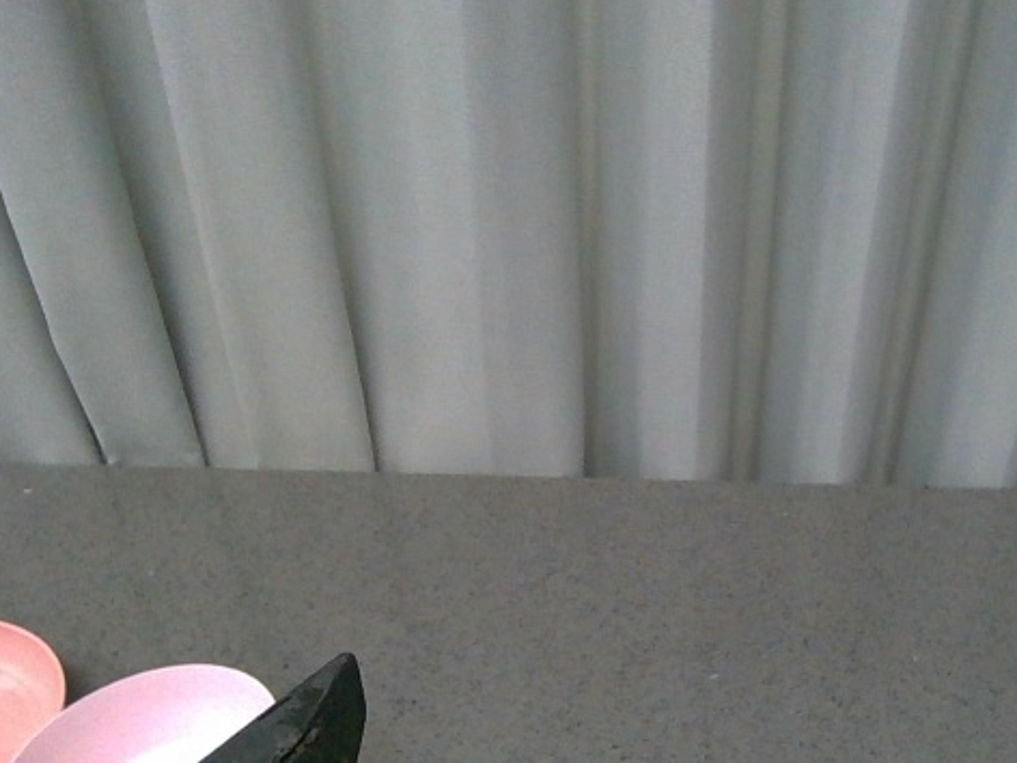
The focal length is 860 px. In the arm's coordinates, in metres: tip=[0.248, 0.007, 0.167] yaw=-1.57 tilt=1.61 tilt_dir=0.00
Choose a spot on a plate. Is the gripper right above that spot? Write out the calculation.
Plate: pixel (149, 725)
Spot straight below the gripper: below the picture
Offset right in the picture ≈ -0.262 m
Offset up in the picture ≈ 0.255 m
Picture right, in the arm's axes = (cos(yaw), sin(yaw)) = (cos(-1.57), sin(-1.57)) = (0.001, -1.000)
Picture up, in the arm's axes = (-sin(yaw), cos(yaw)) = (1.000, 0.001)
Move = offset right · picture right + offset up · picture up = -0.262 · (0.001, -1.000) + 0.255 · (1.000, 0.001) = (0.255, 0.262) m
Goal = tip + move = (0.248, 0.007) + (0.255, 0.262) = (0.503, 0.269) m
Length of the move = √(0.255² + 0.262²) = 0.366 m
Lined up (within 0.02 m)? 0.366 ≥ 0.02, so no
